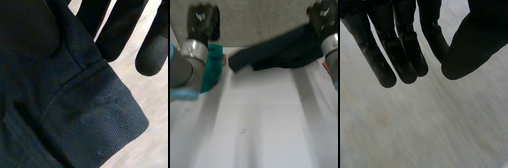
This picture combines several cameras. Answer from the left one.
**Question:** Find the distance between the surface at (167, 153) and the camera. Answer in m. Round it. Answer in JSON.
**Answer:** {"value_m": 0.53}

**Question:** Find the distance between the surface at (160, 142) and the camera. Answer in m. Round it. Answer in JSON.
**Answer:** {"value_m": 0.53}

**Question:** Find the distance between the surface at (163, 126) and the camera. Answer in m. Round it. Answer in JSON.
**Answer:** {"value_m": 0.54}

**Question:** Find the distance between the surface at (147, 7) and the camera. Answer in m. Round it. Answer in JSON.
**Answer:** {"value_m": 0.57}

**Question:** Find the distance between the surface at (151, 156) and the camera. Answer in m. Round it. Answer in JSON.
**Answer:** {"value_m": 0.53}

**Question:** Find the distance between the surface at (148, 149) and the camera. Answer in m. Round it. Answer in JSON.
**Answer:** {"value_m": 0.53}

